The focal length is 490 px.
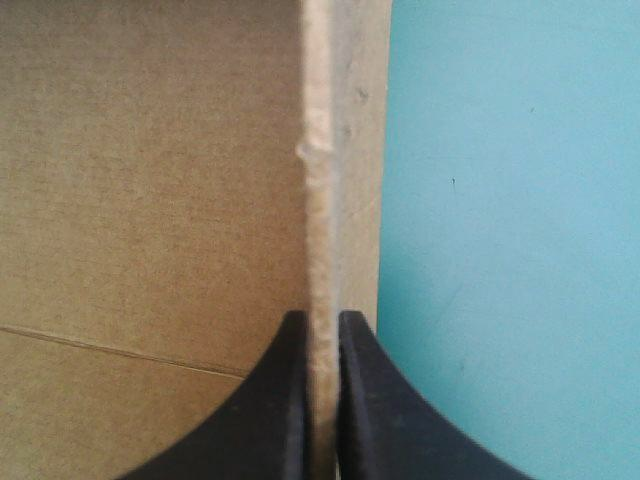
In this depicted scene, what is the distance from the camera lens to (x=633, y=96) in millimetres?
397

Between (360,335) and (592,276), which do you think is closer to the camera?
(360,335)

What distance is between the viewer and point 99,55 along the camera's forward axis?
0.180m

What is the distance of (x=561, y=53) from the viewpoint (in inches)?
16.64

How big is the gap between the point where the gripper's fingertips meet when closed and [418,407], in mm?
46

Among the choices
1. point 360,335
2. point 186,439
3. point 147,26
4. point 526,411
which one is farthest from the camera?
point 526,411

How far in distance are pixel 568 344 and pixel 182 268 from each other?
28.9 centimetres

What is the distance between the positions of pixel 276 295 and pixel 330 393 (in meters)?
0.096

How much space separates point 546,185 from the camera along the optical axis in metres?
0.392

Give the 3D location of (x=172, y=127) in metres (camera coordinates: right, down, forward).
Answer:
(-0.054, -0.033, 0.184)

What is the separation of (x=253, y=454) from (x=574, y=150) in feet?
1.317

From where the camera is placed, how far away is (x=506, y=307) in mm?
371

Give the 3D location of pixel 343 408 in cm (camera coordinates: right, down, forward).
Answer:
(0.5, 3.6, 9.2)

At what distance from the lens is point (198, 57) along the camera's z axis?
0.179 metres

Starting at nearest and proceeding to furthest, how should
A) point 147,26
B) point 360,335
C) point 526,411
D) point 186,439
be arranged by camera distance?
point 186,439
point 360,335
point 147,26
point 526,411

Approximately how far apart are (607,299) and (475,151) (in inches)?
5.84

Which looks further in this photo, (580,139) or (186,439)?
(580,139)

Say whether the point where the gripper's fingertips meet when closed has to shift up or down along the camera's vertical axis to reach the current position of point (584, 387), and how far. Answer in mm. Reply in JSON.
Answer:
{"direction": "down", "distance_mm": 85}

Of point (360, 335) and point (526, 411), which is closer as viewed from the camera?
point (360, 335)

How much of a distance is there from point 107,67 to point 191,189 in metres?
0.053

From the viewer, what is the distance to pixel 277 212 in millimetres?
187

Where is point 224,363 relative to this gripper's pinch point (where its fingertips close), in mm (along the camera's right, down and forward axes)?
(-39, 27, 77)

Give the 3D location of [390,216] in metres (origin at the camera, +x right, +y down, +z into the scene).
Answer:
(0.060, 0.000, 0.414)

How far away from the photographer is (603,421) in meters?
0.334

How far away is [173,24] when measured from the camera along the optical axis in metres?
0.177

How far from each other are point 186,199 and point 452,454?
14.7 centimetres

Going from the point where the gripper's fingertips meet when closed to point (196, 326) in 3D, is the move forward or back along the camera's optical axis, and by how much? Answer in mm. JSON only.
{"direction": "forward", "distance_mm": 75}
